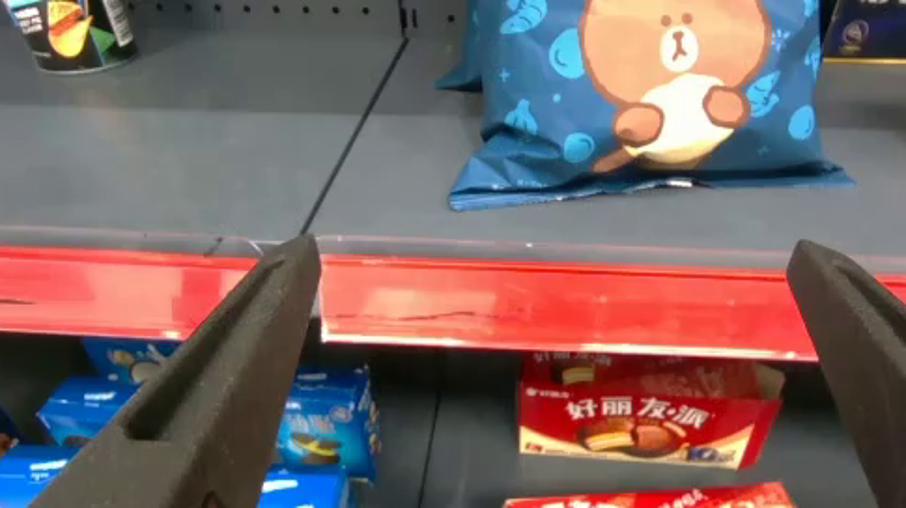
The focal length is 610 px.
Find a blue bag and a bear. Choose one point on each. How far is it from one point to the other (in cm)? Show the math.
Blue bag: at (643, 42), depth: about 28.6 cm
Bear: at (673, 21), depth: about 28.8 cm
Difference across the image: about 1.8 cm
Depth difference = 28.8 - 28.6 = 0.2 cm
Total distance = sqrt(difference across the image^2 + depth difference^2) = sqrt(1.8^2 + 0.2^2) = 1.8 cm
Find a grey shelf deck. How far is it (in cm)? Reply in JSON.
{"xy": [184, 144], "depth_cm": 35.4}
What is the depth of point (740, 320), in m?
0.29
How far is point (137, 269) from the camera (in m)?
0.28
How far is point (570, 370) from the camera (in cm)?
63.7
